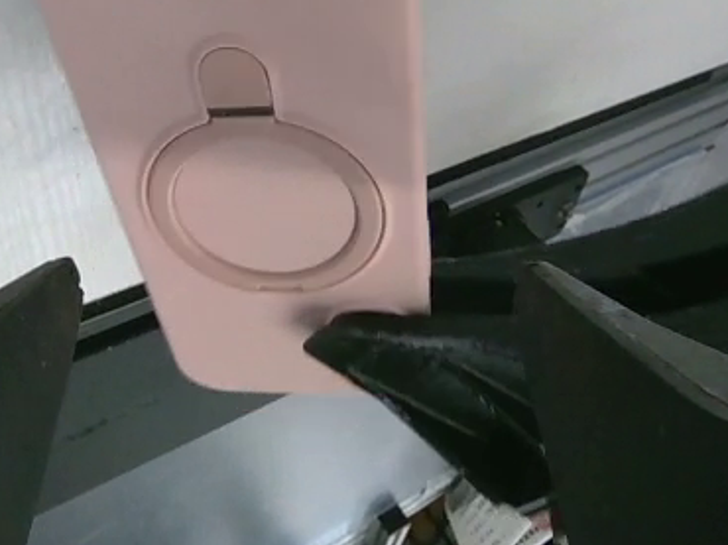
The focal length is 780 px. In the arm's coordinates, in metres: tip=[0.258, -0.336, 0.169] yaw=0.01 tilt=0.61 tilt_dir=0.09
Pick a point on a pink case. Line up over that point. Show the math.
Pink case: at (233, 20)
Spot straight below the gripper: (198, 156)
Offset right in the picture ≈ 0.010 m
Offset up in the picture ≈ 0.034 m
Picture right, in the arm's axes = (cos(yaw), sin(yaw)) = (cos(0.01), sin(0.01)) = (1.000, 0.010)
Picture up, in the arm's axes = (-sin(yaw), cos(yaw)) = (-0.010, 1.000)
Move = offset right × picture right + offset up × picture up = 0.010 × (1.000, 0.010) + 0.034 × (-0.010, 1.000) = (0.010, 0.034) m
Goal = tip + move = (0.258, -0.336) + (0.010, 0.034) = (0.268, -0.302) m
Length of the move = √(0.010² + 0.034²) = 0.035 m
Lined up before moving (within 0.02 m)? 0.035 ≥ 0.02, so no
